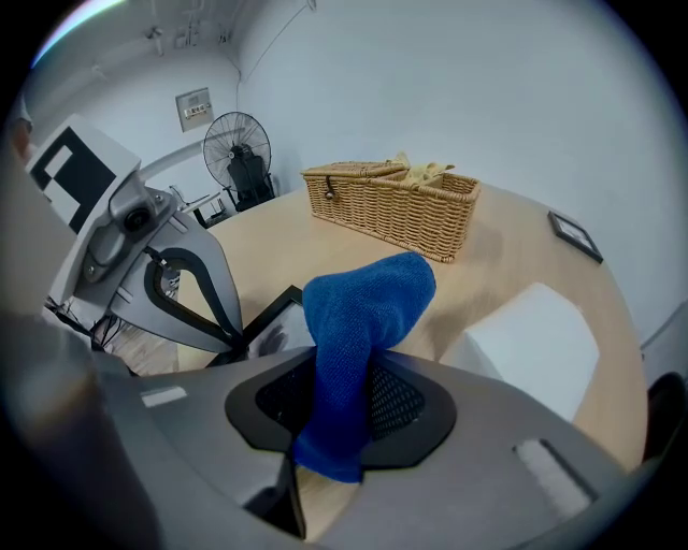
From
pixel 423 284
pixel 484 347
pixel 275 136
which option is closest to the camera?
pixel 484 347

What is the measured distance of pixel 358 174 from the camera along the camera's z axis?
0.698 ft

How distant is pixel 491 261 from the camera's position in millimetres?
185

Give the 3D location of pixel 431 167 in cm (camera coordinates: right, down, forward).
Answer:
(14.6, -17.2, 23.1)

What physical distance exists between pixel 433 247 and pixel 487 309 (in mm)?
97

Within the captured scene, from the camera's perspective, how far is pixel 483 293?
0.15 m

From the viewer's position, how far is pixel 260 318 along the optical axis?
0.15m

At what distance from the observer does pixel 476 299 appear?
147mm

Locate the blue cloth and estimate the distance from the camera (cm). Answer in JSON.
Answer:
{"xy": [364, 306], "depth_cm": 9.0}

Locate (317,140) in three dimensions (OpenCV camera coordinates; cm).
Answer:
(-22.4, -105.4, 112.3)

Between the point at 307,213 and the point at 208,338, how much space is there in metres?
0.34

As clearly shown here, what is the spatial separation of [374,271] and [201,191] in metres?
3.00

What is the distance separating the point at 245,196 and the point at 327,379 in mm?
2479

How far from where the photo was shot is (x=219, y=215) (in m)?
2.00

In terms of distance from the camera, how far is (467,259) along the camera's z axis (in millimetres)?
196

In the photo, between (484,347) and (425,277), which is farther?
(425,277)

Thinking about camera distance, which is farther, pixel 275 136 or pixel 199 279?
pixel 275 136

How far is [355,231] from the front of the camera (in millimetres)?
281
